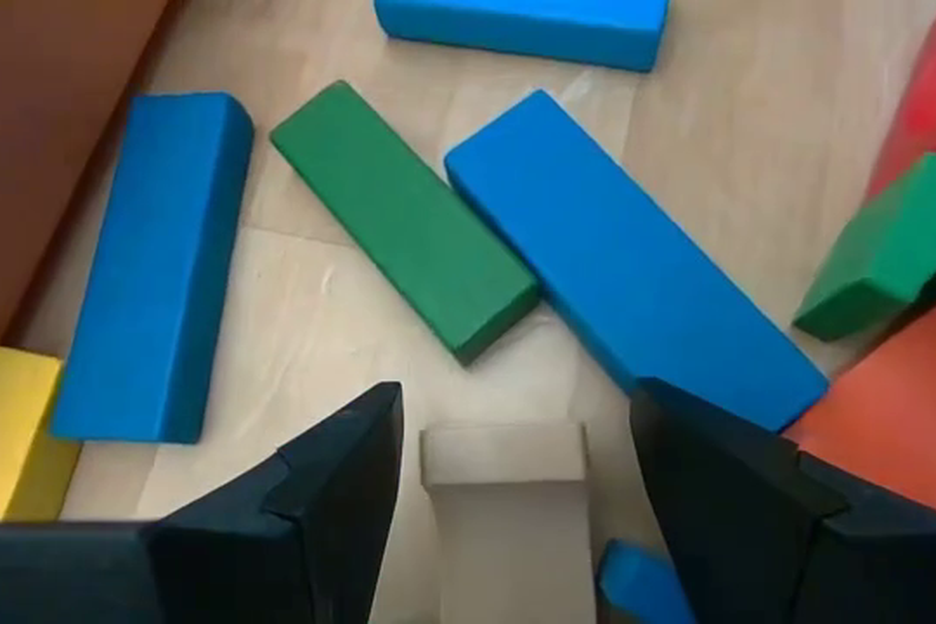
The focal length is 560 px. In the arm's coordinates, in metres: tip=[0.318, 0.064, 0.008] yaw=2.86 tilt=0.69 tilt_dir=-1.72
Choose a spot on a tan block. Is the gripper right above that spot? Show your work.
Tan block: pixel (507, 455)
Spot straight below the gripper: (515, 415)
Offset right in the picture ≈ -0.002 m
Offset up in the picture ≈ -0.008 m
Picture right, in the arm's axes = (cos(yaw), sin(yaw)) = (cos(2.86), sin(2.86)) = (-0.961, 0.278)
Picture up, in the arm's axes = (-sin(yaw), cos(yaw)) = (-0.278, -0.961)
Move = offset right × picture right + offset up × picture up = -0.002 × (-0.961, 0.278) + (-0.008) × (-0.278, -0.961) = (0.004, 0.007) m
New position = tip + move = (0.318, 0.064) + (0.004, 0.007) = (0.322, 0.071) m
Length of the move = √(0.004² + 0.007²) = 0.008 m
Lined up (within 0.02 m)? 0.008 < 0.02, so yes
